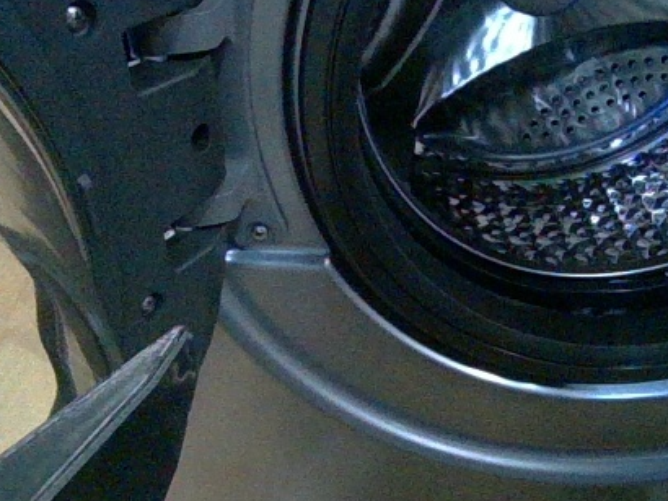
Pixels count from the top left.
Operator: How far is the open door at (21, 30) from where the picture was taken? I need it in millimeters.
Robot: The open door at (21, 30) sits about 197 millimeters away.
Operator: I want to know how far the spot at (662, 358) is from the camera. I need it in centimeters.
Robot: Maybe 41.3 centimeters.
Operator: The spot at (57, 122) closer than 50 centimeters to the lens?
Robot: yes
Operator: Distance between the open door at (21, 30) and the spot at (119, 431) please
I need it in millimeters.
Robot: Around 159 millimeters, point to point.
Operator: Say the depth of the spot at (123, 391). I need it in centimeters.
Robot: Depth: 8.5 centimeters.
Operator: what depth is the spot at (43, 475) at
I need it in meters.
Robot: Maybe 0.072 meters.
